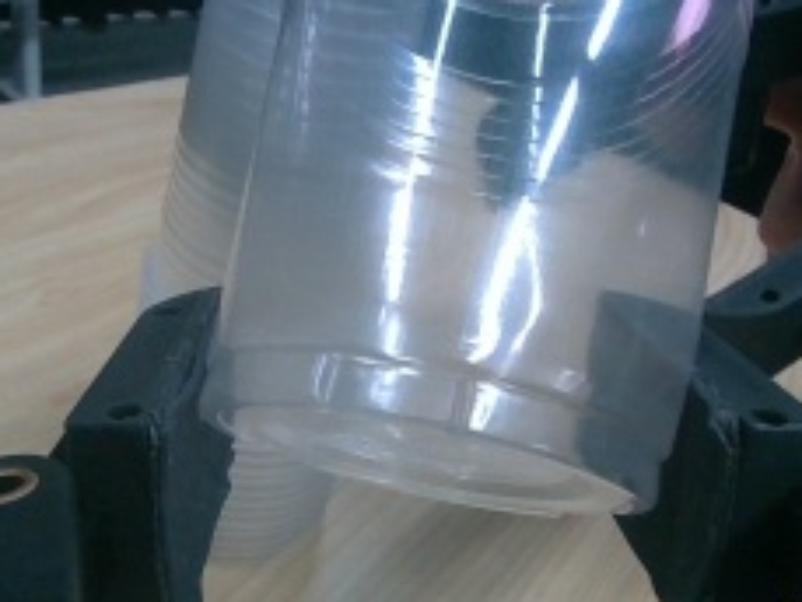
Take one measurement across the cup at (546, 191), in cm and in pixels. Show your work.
Actual size ≈ 5.1 cm
Endpoints: (256, 140), (711, 221)
Apparent size = √((711 − 256)² + (221 − 140)²) = 462 px
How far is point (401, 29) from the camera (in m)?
0.078
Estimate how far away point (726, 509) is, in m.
0.074
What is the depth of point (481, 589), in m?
0.260
